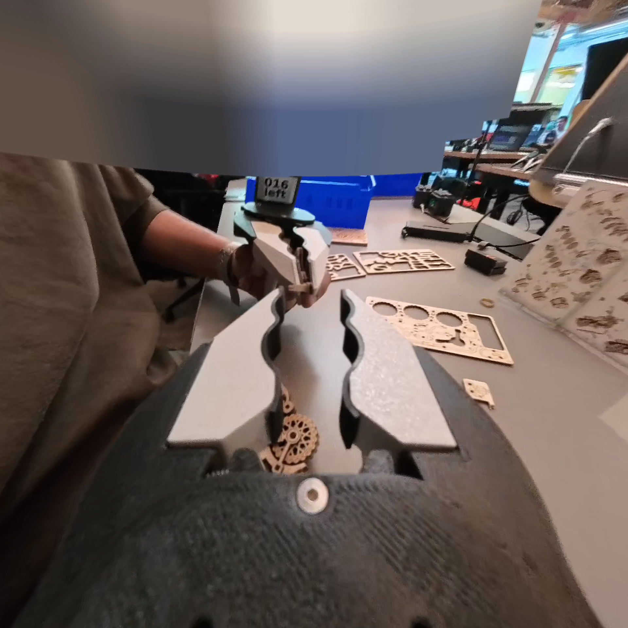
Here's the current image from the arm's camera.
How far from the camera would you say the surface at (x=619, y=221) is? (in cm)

29

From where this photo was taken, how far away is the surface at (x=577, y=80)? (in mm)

4475

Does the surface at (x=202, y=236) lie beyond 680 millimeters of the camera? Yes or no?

No

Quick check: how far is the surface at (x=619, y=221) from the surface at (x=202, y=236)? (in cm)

49

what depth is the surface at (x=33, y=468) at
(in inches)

6

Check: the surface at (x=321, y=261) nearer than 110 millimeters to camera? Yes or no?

No

